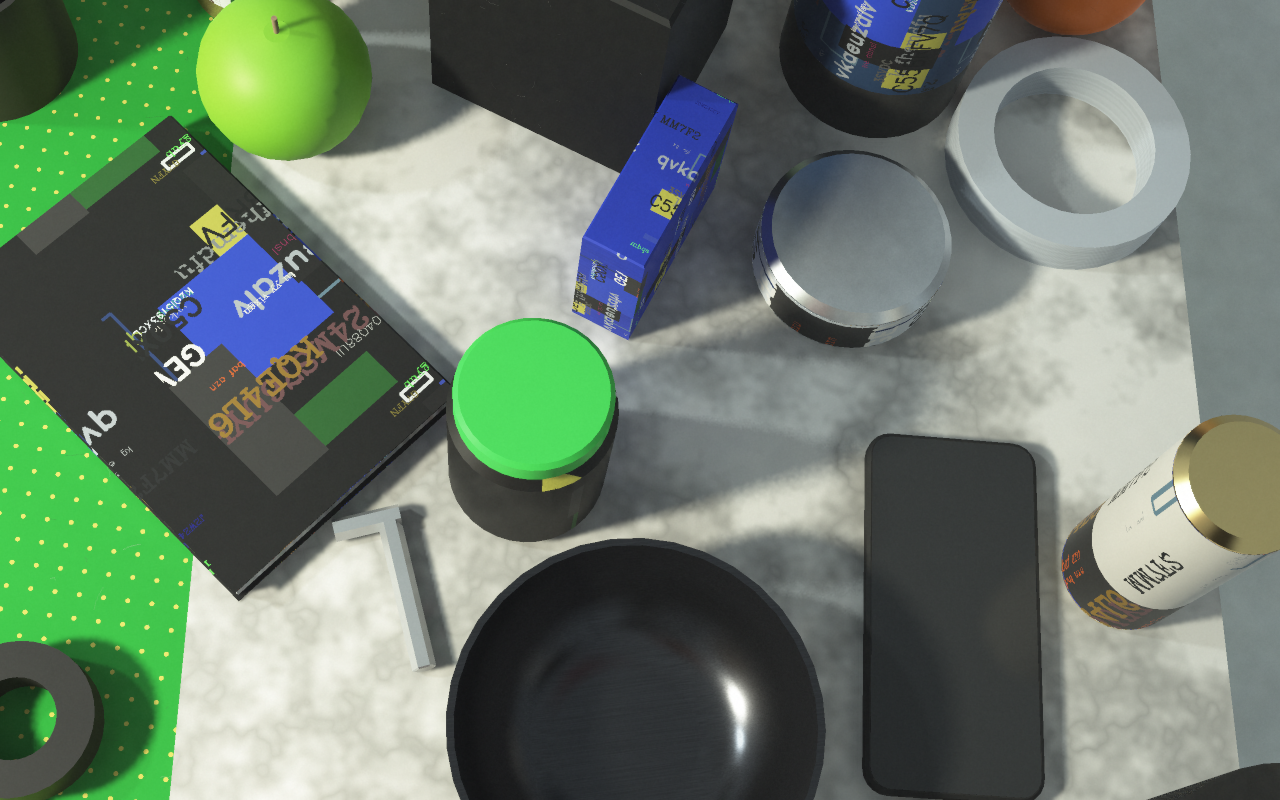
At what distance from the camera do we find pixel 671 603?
0.701 metres

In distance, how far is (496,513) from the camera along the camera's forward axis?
685 millimetres

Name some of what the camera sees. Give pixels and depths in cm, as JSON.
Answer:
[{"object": "phone", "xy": [951, 620], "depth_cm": 71.9}, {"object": "can", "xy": [850, 248], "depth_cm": 74.5}]

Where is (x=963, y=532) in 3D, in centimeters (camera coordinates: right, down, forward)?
(13.9, 5.7, 73.3)

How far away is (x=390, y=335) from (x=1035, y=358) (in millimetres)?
289

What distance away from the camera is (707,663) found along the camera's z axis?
703mm

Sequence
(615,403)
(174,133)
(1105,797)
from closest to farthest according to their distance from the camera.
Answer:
(615,403), (1105,797), (174,133)

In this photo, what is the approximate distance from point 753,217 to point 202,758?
33.7 centimetres

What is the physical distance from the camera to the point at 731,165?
79.3 centimetres

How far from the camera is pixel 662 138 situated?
706mm

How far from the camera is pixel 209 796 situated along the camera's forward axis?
0.675m

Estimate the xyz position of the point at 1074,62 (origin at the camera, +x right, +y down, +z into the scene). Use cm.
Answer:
(20.4, -15.8, 80.1)

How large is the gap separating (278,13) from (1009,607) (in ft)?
1.304

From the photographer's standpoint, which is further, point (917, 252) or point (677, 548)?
point (917, 252)

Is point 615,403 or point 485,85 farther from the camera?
point 485,85

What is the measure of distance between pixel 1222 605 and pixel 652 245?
894 millimetres

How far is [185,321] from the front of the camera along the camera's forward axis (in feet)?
2.385

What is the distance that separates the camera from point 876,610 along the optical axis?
0.718 metres
